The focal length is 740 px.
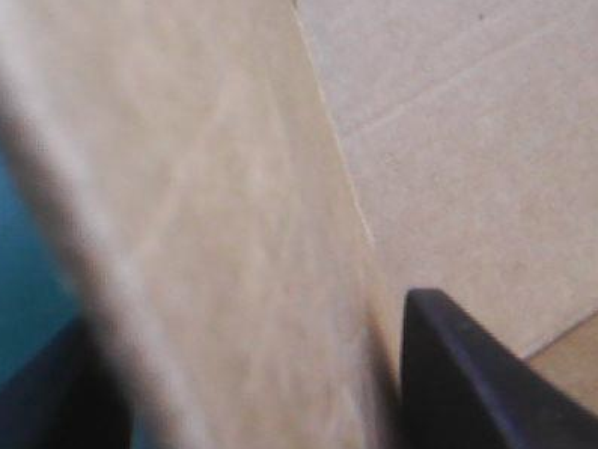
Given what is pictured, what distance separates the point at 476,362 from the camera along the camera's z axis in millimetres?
95

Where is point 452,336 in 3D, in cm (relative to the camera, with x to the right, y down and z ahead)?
(2.0, 1.4, 10.1)

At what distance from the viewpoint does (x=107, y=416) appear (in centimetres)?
10.6

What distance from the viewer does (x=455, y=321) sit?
0.348ft

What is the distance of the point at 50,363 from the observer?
95 millimetres

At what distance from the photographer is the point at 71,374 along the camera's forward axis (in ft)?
0.304

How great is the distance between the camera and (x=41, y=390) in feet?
0.293

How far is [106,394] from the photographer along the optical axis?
0.342 ft

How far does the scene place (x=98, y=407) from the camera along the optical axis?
0.333ft

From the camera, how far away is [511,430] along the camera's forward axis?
8.1 cm
